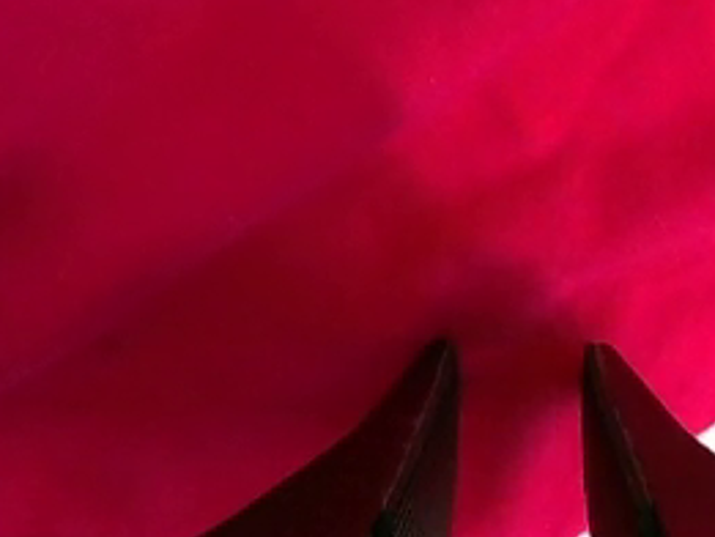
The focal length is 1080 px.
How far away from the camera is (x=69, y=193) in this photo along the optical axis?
0.409 feet

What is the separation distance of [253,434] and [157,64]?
5.0cm

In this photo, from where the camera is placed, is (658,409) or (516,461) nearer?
(658,409)

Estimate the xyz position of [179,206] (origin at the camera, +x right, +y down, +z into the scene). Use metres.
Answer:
(-0.020, -0.007, 0.128)

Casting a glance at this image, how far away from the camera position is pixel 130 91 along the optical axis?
0.122 metres

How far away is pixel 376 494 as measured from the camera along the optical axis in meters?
0.094

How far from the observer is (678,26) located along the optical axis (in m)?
0.136

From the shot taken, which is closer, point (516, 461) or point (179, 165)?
point (179, 165)

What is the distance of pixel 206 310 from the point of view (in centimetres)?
13.6

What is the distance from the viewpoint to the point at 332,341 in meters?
0.142

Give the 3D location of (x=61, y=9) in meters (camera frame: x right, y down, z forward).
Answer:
(-0.030, -0.027, 0.118)

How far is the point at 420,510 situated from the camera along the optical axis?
4.07 inches

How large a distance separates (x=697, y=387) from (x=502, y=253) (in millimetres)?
44

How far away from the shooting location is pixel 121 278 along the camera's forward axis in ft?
0.428

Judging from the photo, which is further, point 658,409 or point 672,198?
point 672,198

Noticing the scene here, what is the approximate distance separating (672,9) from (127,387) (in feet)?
0.275

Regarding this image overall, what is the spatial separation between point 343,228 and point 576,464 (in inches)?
2.19

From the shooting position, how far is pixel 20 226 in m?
0.125

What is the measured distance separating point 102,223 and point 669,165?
0.238 ft

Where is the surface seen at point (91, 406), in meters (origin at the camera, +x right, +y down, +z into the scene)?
(-0.032, 0.017, 0.138)

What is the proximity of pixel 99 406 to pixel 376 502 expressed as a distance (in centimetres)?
5.7
